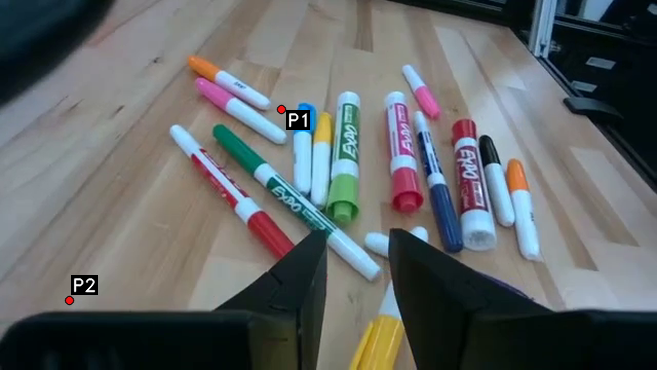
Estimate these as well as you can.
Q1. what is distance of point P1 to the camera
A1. Its depth is about 25.6 centimeters.

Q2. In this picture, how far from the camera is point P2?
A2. About 13.4 centimeters.

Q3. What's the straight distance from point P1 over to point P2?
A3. Approximately 17.6 centimeters.

